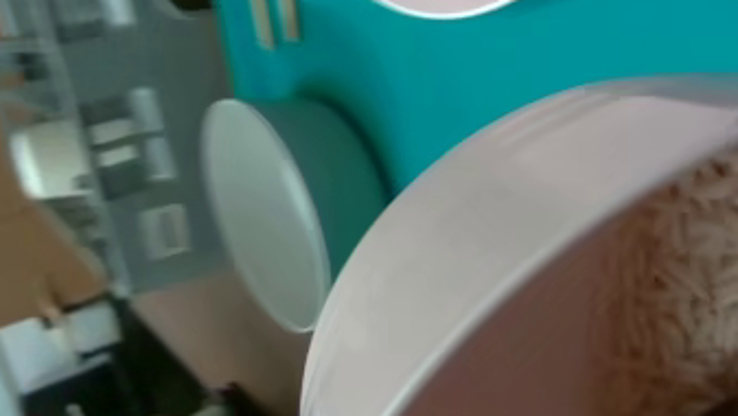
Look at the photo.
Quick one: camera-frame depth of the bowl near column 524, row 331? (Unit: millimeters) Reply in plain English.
In camera coordinates, the bowl near column 524, row 331 has a depth of 125 millimeters.
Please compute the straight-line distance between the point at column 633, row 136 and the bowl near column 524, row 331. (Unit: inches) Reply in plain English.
In the real scene, the point at column 633, row 136 and the bowl near column 524, row 331 are separated by 2.3 inches, point to point.
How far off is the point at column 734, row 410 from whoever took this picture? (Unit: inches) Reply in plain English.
The point at column 734, row 410 sits 5.2 inches from the camera.
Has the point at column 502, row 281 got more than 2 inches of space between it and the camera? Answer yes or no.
yes
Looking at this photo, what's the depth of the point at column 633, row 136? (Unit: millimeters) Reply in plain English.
In camera coordinates, the point at column 633, row 136 has a depth of 74 millimeters.
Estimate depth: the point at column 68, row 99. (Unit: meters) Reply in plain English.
The distance between the lens and the point at column 68, row 99 is 0.395 meters.
